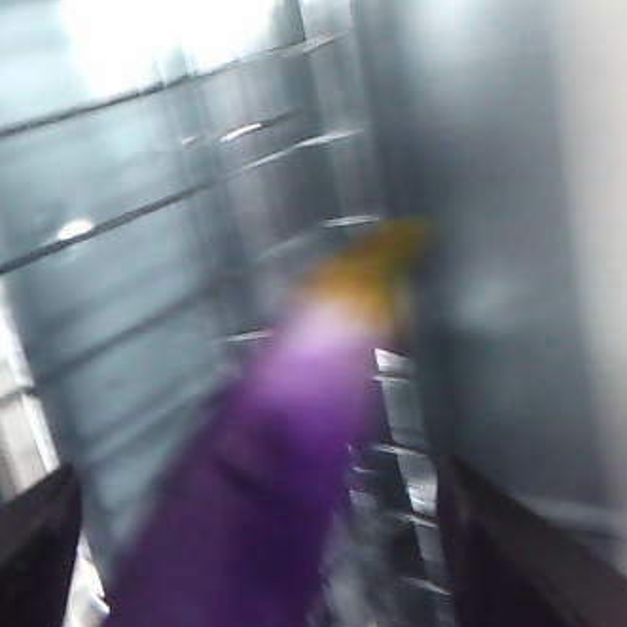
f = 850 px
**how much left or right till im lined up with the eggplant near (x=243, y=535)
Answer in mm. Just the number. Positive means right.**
-4

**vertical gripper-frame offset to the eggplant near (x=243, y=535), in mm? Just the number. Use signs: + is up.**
-32

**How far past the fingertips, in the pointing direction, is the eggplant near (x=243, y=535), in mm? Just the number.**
32

